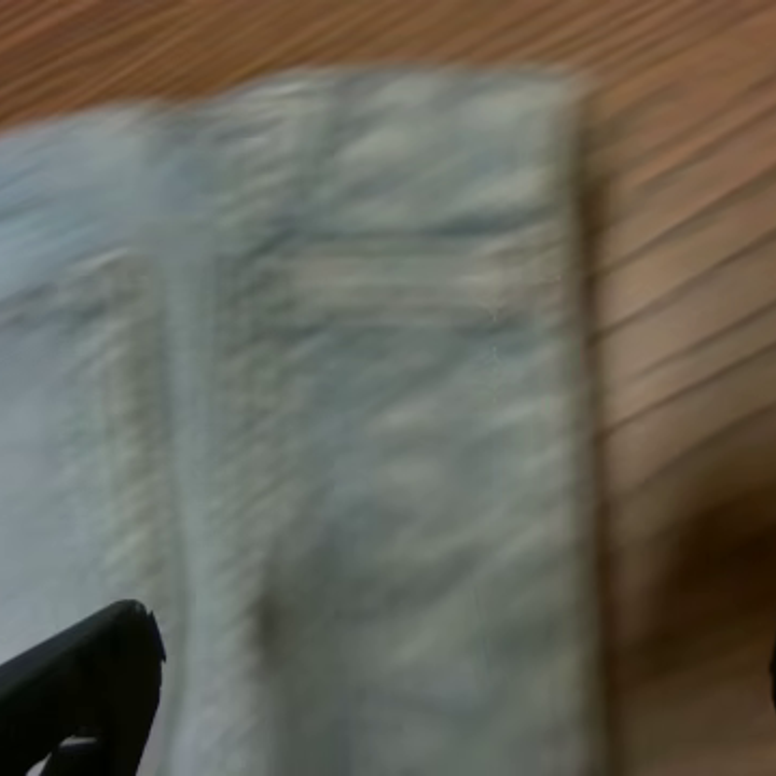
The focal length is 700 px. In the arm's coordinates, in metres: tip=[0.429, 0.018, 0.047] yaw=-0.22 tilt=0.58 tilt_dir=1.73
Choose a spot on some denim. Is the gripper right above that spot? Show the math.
Denim: at (182, 335)
Going straight down, the gripper lands at: (526, 576)
Error right in the picture ≈ -0.087 m
Error up in the picture ≈ 0.054 m
Picture right, in the arm's axes = (cos(yaw), sin(yaw)) = (cos(-0.22), sin(-0.22)) = (0.976, -0.218)
Picture up, in the arm's axes = (-sin(yaw), cos(yaw)) = (0.218, 0.976)
Move = error right × picture right + error up × picture up = -0.087 × (0.976, -0.218) + 0.054 × (0.218, 0.976) = (-0.073, 0.072) m
Target = tip + move = (0.429, 0.018) + (-0.073, 0.072) = (0.356, 0.090) m
Length of the move = √((-0.073)² + 0.072²) = 0.103 m
Lined up (within 0.02 m)? 0.103 ≥ 0.02, so no
